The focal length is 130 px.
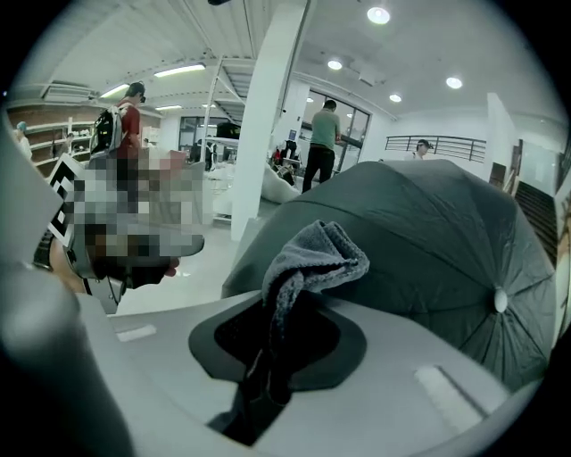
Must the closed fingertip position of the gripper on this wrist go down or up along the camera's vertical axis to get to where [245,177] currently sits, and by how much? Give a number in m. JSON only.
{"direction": "up", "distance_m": 0.474}

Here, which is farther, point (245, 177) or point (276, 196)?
point (276, 196)

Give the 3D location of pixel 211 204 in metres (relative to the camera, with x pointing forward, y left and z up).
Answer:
(1.620, 0.938, 0.261)

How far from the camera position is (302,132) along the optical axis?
548.5cm

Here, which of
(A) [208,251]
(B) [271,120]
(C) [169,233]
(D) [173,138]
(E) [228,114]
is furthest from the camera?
(D) [173,138]

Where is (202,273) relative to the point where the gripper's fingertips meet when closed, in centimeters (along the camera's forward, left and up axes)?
(82.4, 63.6, -32.8)

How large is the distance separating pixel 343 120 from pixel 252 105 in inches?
260.96

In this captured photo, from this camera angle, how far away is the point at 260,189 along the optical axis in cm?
119.0

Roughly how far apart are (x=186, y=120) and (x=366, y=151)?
8.652 metres

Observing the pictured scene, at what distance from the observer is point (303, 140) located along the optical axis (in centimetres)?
563.8

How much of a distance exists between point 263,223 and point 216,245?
0.529 meters

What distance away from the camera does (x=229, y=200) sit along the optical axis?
1901mm

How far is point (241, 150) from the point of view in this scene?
3.386ft

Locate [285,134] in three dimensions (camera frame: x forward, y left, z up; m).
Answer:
(5.061, -0.066, 3.809)

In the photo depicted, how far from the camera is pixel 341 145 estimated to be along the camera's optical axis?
574.3 centimetres

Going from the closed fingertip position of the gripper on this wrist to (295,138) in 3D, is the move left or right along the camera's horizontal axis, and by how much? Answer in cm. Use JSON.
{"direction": "right", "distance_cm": 50.5}

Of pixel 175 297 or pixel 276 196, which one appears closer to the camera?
pixel 175 297

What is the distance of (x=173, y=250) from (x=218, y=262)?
43.29 inches

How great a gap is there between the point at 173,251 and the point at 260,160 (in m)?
1.128

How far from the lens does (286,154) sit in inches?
204.22

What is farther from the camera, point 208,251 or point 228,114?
point 228,114

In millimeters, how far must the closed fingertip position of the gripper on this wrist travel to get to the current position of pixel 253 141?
1197

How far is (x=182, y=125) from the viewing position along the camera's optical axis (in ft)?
14.857

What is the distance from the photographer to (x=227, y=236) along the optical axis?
4.660ft

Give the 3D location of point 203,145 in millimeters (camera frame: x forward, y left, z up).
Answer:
(1140, 819, 814)

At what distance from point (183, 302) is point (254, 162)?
1.188 meters

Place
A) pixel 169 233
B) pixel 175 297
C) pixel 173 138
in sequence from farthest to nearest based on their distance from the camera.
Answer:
pixel 173 138
pixel 175 297
pixel 169 233
